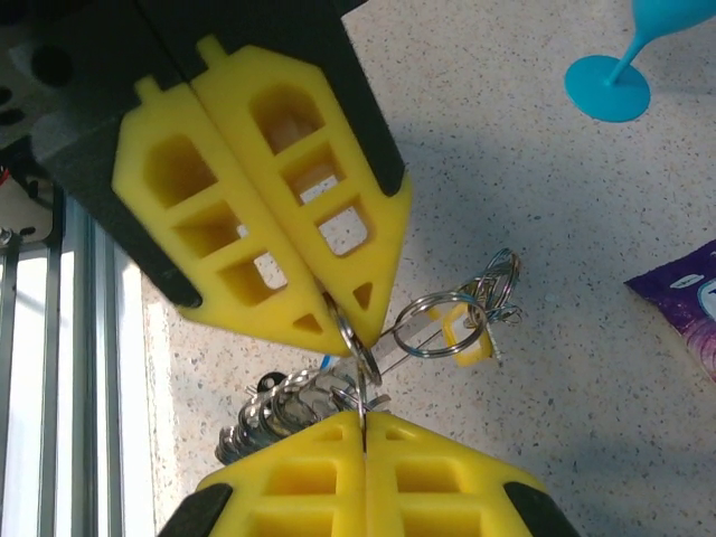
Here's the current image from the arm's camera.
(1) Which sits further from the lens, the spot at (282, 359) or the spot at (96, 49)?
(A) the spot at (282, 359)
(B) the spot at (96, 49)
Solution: A
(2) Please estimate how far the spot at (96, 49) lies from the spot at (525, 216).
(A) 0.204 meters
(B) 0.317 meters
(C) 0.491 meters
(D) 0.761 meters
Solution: B
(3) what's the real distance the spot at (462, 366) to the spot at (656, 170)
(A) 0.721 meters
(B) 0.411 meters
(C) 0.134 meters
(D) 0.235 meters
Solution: D
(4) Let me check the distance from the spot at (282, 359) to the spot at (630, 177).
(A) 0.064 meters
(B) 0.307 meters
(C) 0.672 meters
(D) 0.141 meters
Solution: B
